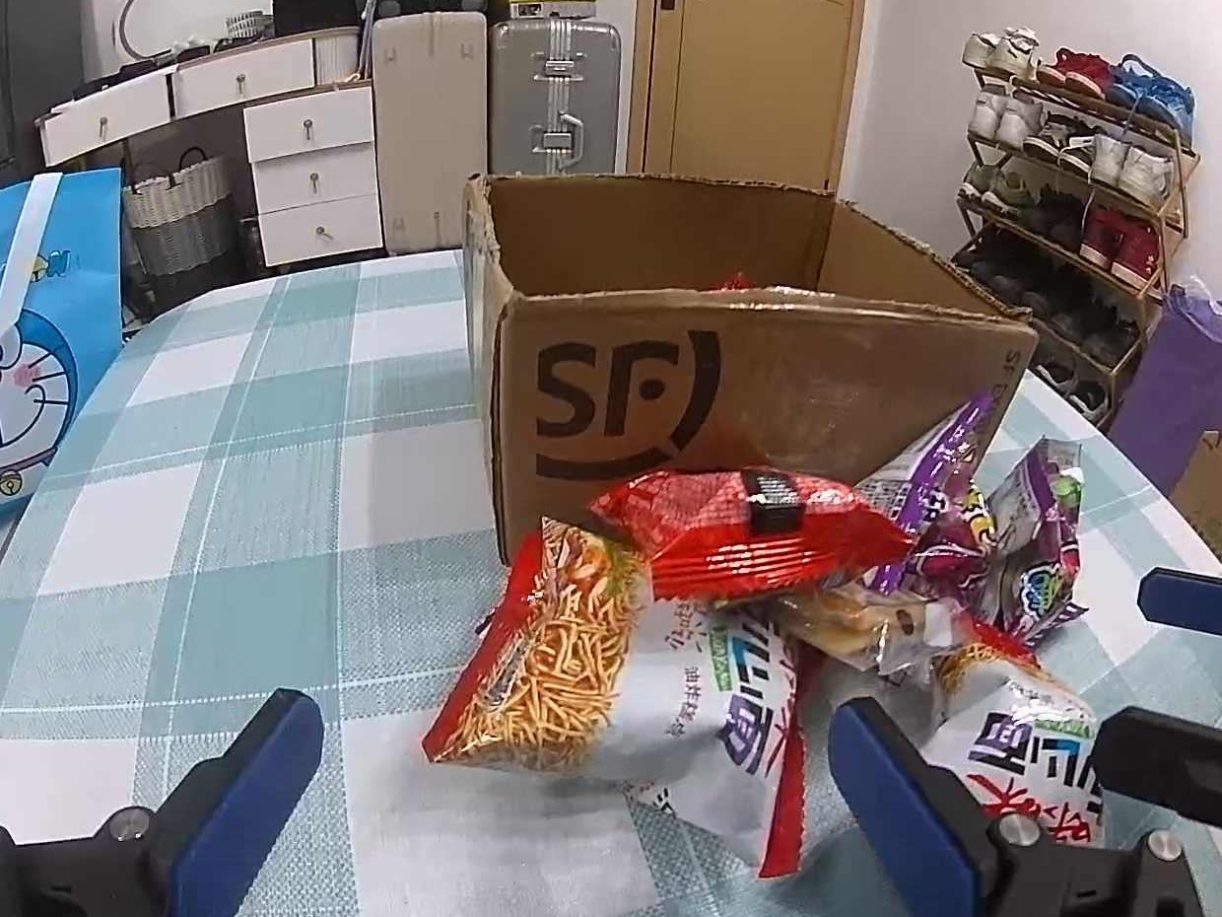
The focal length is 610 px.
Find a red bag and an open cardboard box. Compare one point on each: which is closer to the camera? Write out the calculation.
Red bag: at (740, 535), depth ≈ 18.7 cm
Open cardboard box: at (750, 397), depth ≈ 24.0 cm
Compare the depths: 18.7 < 24.0
Closer: red bag
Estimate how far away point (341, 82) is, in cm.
171.7
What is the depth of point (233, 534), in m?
0.325
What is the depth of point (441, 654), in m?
0.278
